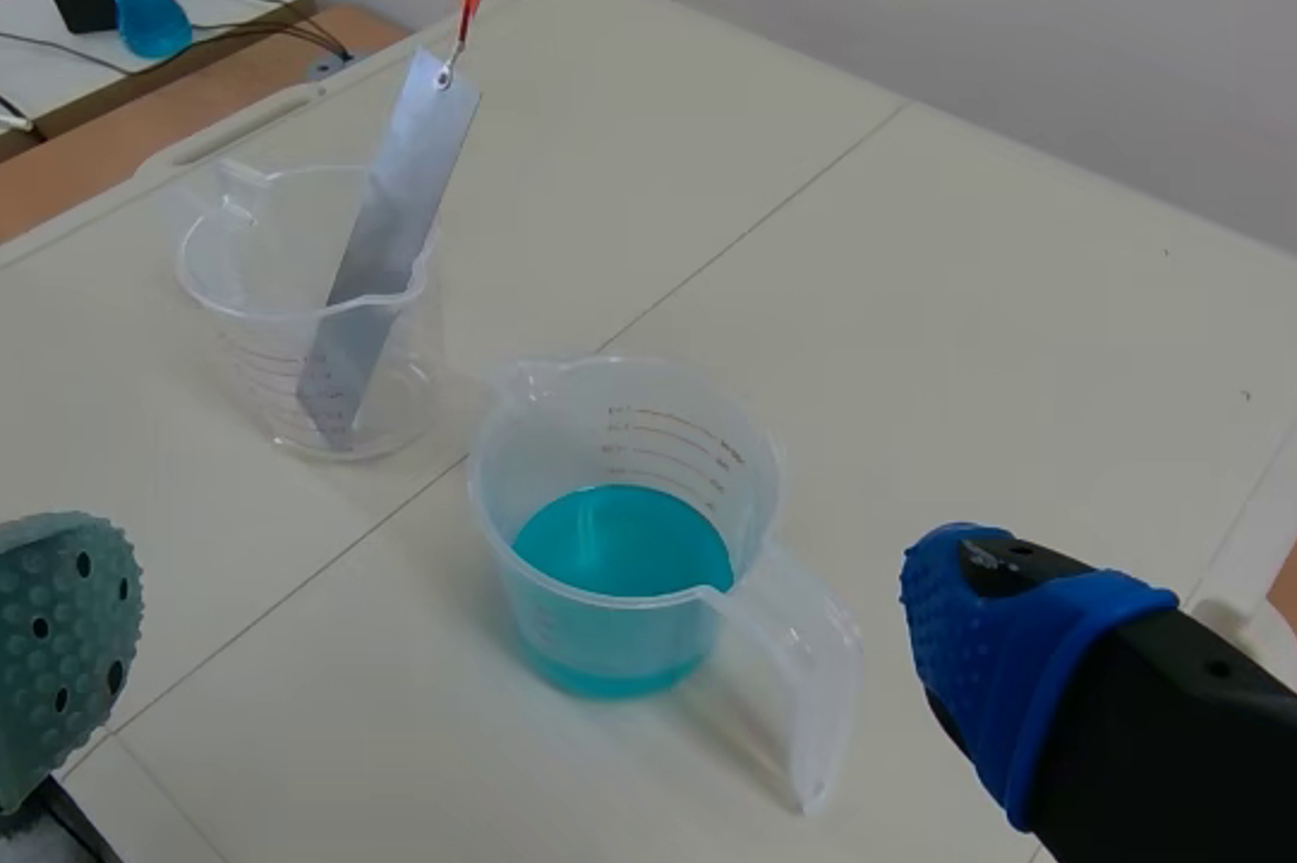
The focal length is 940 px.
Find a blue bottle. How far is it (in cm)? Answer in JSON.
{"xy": [154, 25], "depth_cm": 94.9}
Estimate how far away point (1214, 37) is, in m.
0.548
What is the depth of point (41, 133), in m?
0.894
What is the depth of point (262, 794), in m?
0.307
